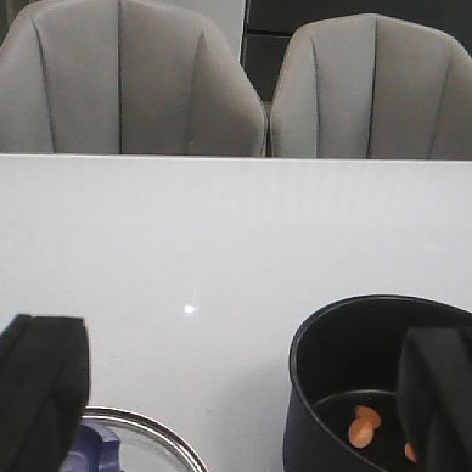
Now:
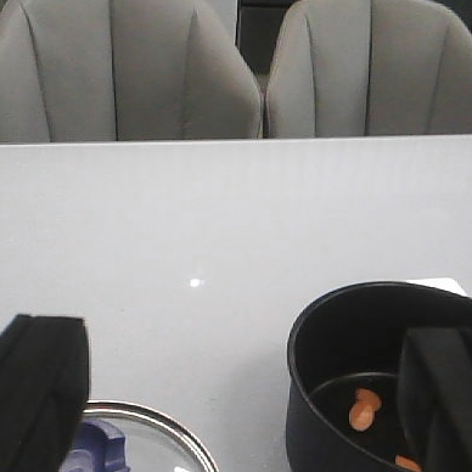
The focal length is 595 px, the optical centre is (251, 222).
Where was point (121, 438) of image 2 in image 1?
[115, 441]
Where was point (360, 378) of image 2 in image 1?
[360, 395]
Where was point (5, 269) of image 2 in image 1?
[3, 274]
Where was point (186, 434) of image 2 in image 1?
[181, 444]
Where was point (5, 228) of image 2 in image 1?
[5, 234]
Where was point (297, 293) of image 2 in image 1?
[297, 308]
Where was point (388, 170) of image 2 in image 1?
[390, 192]
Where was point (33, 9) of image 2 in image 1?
[42, 23]
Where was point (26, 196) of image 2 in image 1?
[27, 204]
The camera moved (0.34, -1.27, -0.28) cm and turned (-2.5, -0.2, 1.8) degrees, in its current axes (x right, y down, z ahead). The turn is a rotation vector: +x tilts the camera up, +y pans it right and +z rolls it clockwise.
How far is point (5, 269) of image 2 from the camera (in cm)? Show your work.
In image 1: (3, 274)
Lens distortion: small
Corrected for the turn = (3, 274) rotated by (2.5, 0.2, -1.8) degrees = (8, 256)
Disparity in y = 256 - 269 = -13 px
Pixels from centre = 256 - 222 = 34 px
Depth = (focal length * move down - pixels from centre * move ahead) / disparity = (595 * (-1.27) - 34 * (-0.28)) / (-13) = (-755.65 - (-9.52)) / (-13) = -746.13 / (-13) = 57.4 cm
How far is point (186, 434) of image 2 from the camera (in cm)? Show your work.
In image 1: (181, 444)
Lens distortion: small
Corrected for the turn = (181, 444) rotated by (2.5, 0.2, -1.8) degrees = (191, 417)
Disparity in y = 417 - 434 = -17 px
Pixels from centre = 417 - 222 = 195 px
Depth = (focal length * move down - pixels from centre * move ahead) / disparity = (595 * (-1.27) - 195 * (-0.28)) / (-17) = (-755.65 - (-54.6)) / (-17) = -701.05 / (-17) = 41.2 cm
